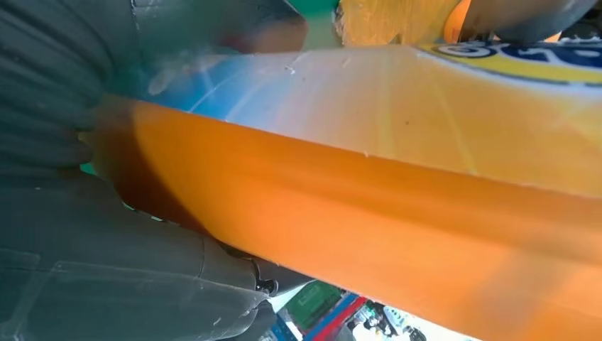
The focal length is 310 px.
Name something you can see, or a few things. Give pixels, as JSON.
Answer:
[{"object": "bottle", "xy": [370, 192]}]

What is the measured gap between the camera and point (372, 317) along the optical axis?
3.636m

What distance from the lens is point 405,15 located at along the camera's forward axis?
0.452 m
